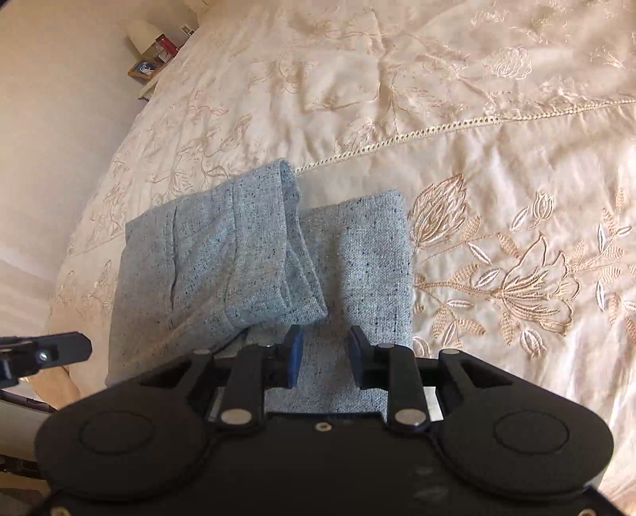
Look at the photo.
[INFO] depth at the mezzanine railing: Mezzanine railing not found.
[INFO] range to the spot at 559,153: 6.0 in.
